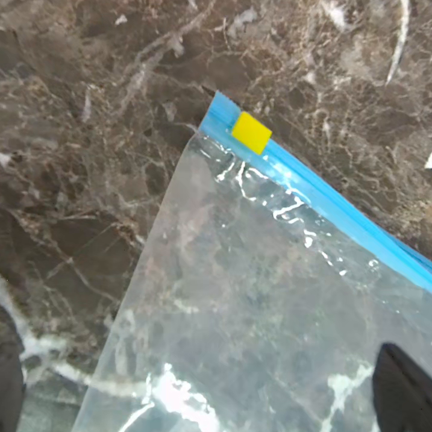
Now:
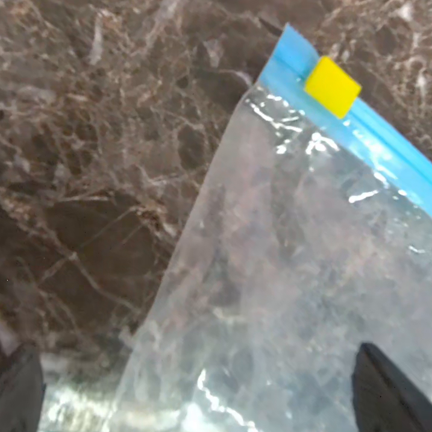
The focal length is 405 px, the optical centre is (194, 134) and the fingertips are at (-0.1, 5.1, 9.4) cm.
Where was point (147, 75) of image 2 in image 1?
[123, 128]
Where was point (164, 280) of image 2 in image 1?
[134, 278]
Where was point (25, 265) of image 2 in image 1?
[35, 267]
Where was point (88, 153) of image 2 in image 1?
[81, 185]
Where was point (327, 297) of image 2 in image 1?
[264, 292]
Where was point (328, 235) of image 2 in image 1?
[262, 243]
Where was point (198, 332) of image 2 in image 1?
[163, 319]
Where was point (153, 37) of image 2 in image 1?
[126, 102]
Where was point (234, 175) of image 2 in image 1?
[188, 198]
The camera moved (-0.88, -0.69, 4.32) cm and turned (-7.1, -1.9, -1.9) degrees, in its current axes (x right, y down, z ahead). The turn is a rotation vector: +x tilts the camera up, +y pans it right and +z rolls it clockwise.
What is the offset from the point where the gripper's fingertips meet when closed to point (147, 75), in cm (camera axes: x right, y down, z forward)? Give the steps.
Match in image 1: (123, 128)
Lens distortion: small, but non-square pixels can throw off triangulation
Depth by eye: about 10.4 cm
Right of the camera = (x - centre x) * depth / focal length = (147 - 194) * 10.4 / 405 = -1.2 cm
Down from the camera = (y - centre y) * depth / focal length = (75 - 134) * 10.4 / 405 = -1.5 cm
Offset = (right, down, depth) - fingertips = (-1.2, -1.5, 10.4) - (-0.1, 5.1, 9.4) = (-1.1, -6.6, 1.0) cm
Between the fingers? no
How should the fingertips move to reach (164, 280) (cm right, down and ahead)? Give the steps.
Match in image 1: (134, 278)
Lens distortion: small
Corrected for the turn = (134, 278) rotated by (7.1, 1.9, 1.9) degrees = (146, 221)
Disparity in y = 221 - 280 = -59 px
Pixels from centre = 221 - 134 = 87 px
Depth = (focal length * move down - pixels from centre * move ahead) / disparity = (405 * (-0.69) - 87 * 4.32) / (-59) = (-279.45 - 375.84) / (-59) = -655.29 / (-59) = 11.1 cm
Right of the camera: about -0.8 cm
Down from the camera: about 3.7 cm
Offset = (right, down, depth) - fingertips = (-0.8, 3.7, 11.1) - (-0.1, 5.1, 9.4) = (-0.7, -1.4, 1.7) cm
Between the fingers? no
